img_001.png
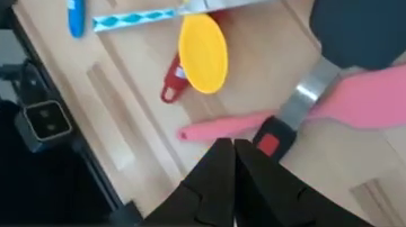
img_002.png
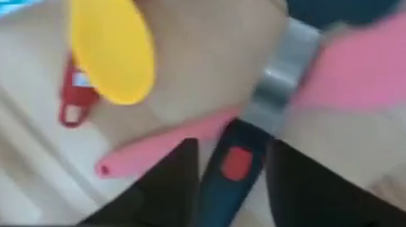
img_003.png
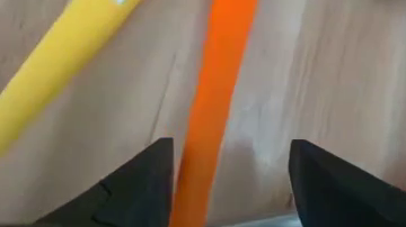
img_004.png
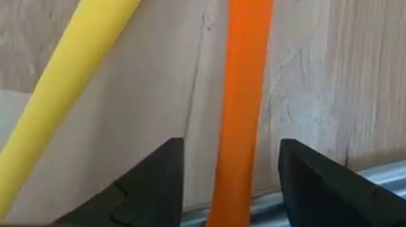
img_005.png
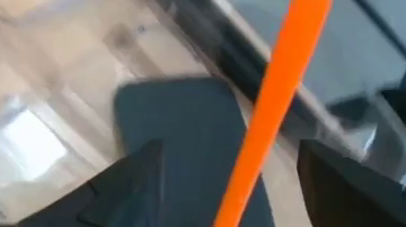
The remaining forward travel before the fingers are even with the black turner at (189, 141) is 0.10 metres.
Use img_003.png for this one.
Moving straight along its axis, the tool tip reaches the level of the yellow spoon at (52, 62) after 0.01 metres.
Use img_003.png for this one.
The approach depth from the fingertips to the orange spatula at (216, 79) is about 0.02 metres.
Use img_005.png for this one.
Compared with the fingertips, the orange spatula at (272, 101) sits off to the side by 0.02 metres right.
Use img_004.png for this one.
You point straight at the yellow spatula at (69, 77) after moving 0.05 metres left and 0.02 metres up.
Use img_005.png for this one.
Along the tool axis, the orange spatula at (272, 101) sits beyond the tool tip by 0.06 metres.
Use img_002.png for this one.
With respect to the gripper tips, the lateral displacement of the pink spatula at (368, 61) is 0.07 metres right.
